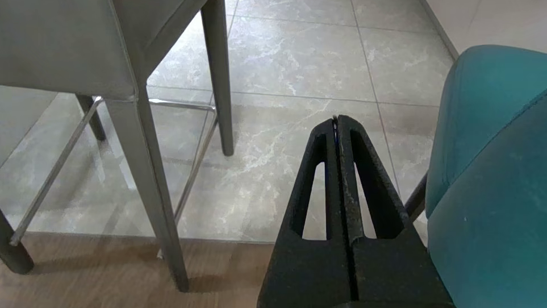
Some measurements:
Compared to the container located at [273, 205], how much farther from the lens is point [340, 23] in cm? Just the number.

Can't see any container.

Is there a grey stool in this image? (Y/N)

Y.

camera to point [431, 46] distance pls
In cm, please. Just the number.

163

